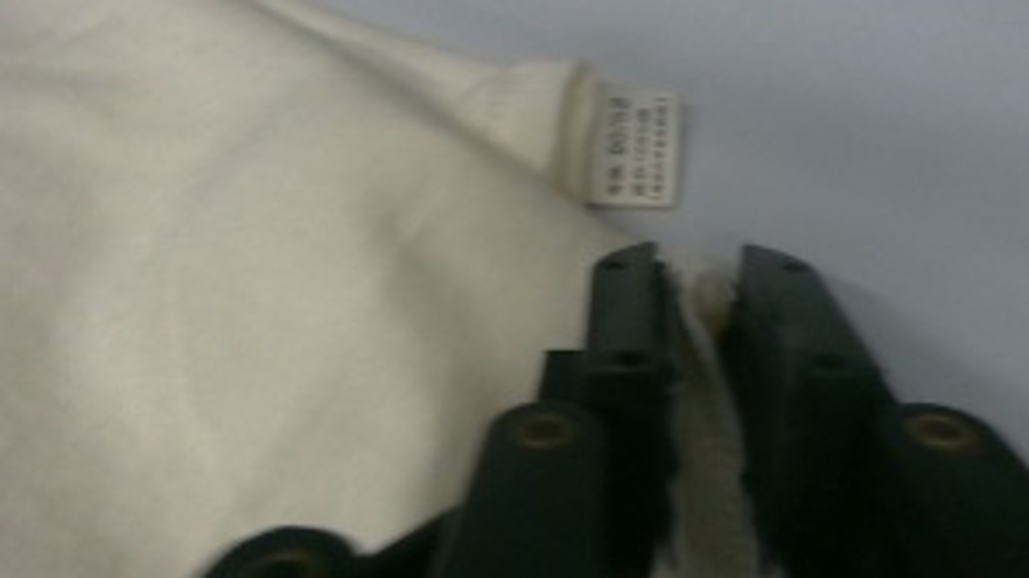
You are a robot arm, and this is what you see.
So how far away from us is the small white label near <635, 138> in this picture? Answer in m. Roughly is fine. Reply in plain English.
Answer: The small white label near <635, 138> has a depth from the camera of 0.12 m.
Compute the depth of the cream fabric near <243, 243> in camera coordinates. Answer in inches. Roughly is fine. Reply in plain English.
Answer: The depth of the cream fabric near <243, 243> is 4 in.
